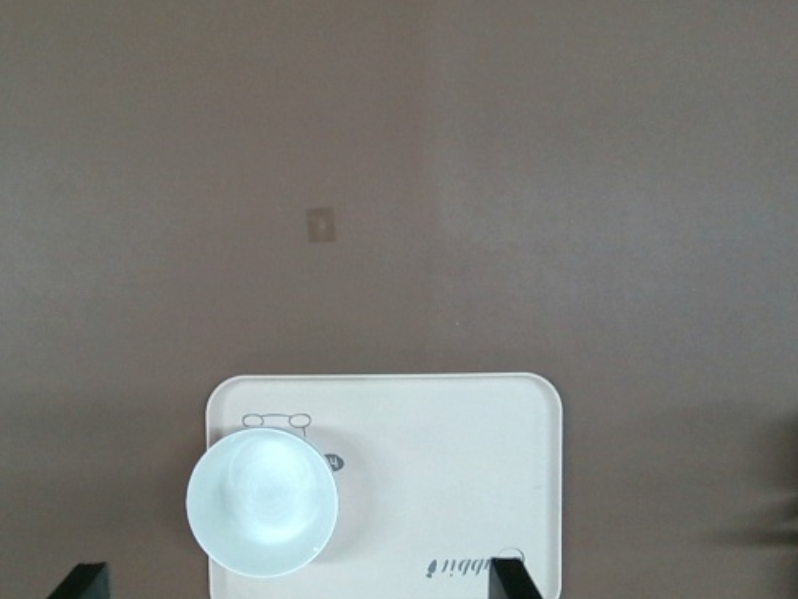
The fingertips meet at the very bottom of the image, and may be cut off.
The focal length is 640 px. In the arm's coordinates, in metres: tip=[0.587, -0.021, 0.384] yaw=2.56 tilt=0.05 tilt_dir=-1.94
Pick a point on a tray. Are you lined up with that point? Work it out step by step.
Tray: pixel (445, 460)
Where the gripper would land: (336, 384)
Offset right in the picture ≈ 0.094 m
Offset up in the picture ≈ -0.069 m
Picture right, in the arm's axes = (cos(yaw), sin(yaw)) = (cos(2.56), sin(2.56)) = (-0.836, 0.549)
Picture up, in the arm's axes = (-sin(yaw), cos(yaw)) = (-0.549, -0.836)
Move = offset right × picture right + offset up × picture up = 0.094 × (-0.836, 0.549) + (-0.069) × (-0.549, -0.836) = (-0.041, 0.109) m
New position = tip + move = (0.587, -0.021) + (-0.041, 0.109) = (0.546, 0.088) m
Distance to move = √((-0.041)² + 0.109²) = 0.116 m
Lined up (within 0.02 m)? 0.116 ≥ 0.02, so no
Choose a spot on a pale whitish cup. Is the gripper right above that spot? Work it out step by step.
Pale whitish cup: pixel (263, 493)
Where the gripper would land: (336, 384)
Offset right in the picture ≈ -0.063 m
Offset up in the picture ≈ -0.089 m
Picture right, in the arm's axes = (cos(yaw), sin(yaw)) = (cos(2.56), sin(2.56)) = (-0.836, 0.549)
Picture up, in the arm's axes = (-sin(yaw), cos(yaw)) = (-0.549, -0.836)
Move = offset right × picture right + offset up × picture up = -0.063 × (-0.836, 0.549) + (-0.089) × (-0.549, -0.836) = (0.102, 0.040) m
New position = tip + move = (0.587, -0.021) + (0.102, 0.040) = (0.689, 0.019) m
Distance to move = √(0.102² + 0.040²) = 0.110 m
Lined up (within 0.02 m)? 0.110 ≥ 0.02, so no
